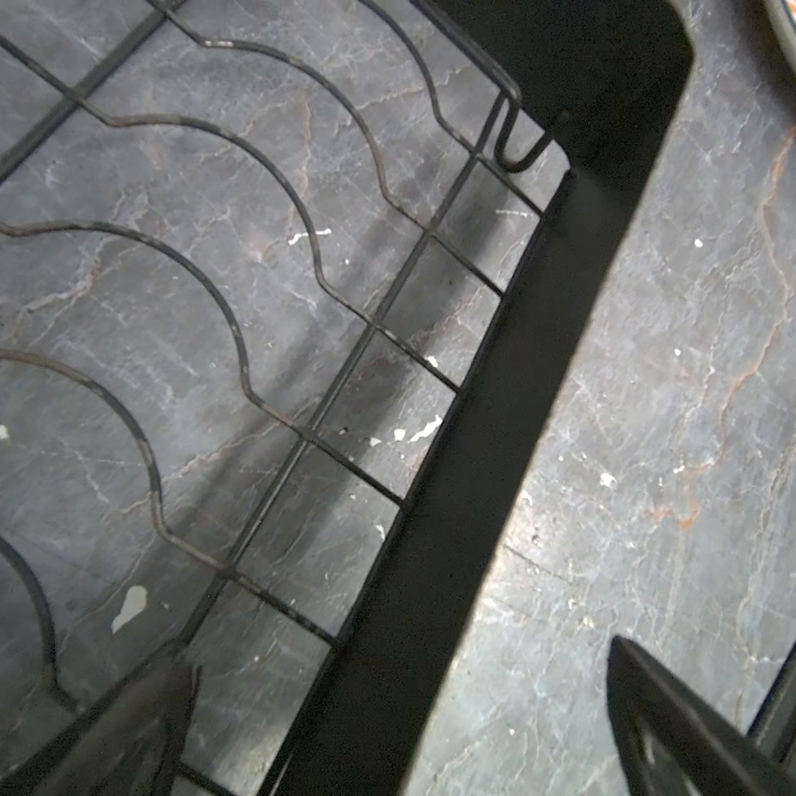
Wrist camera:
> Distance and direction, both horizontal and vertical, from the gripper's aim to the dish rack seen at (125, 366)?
78 mm to the left, then 40 mm up
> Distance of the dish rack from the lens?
125 mm
